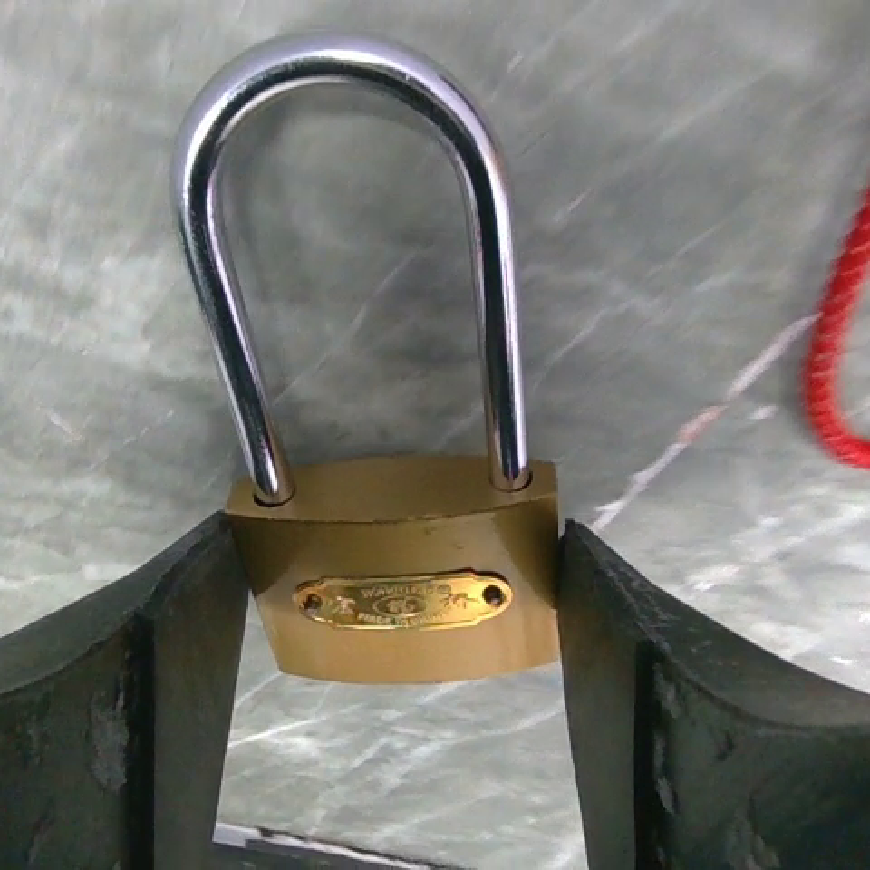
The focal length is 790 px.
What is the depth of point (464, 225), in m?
0.121
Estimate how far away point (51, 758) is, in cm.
6.5
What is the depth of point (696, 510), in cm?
16.5
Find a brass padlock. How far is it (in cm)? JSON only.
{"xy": [396, 557], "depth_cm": 13.3}
